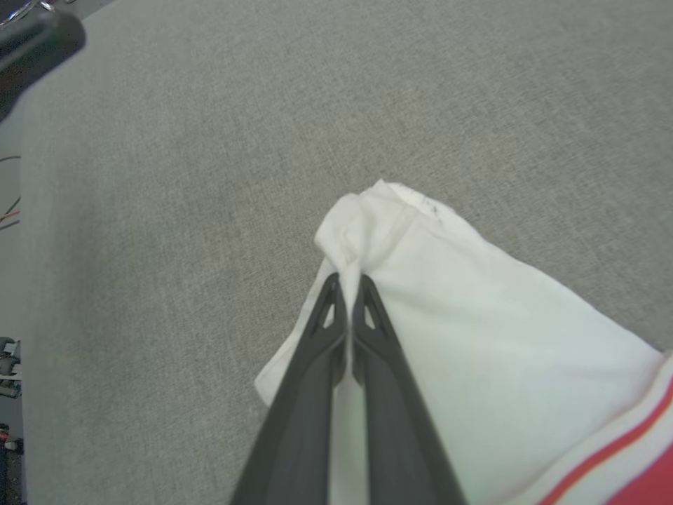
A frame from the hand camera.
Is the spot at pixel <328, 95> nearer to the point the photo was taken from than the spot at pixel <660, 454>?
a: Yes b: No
b
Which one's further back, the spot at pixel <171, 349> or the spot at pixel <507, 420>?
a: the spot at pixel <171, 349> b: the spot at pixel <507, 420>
a
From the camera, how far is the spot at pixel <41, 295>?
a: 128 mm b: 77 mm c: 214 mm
c
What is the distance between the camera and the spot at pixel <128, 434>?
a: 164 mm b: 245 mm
a
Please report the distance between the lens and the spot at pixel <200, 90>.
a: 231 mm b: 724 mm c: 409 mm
a
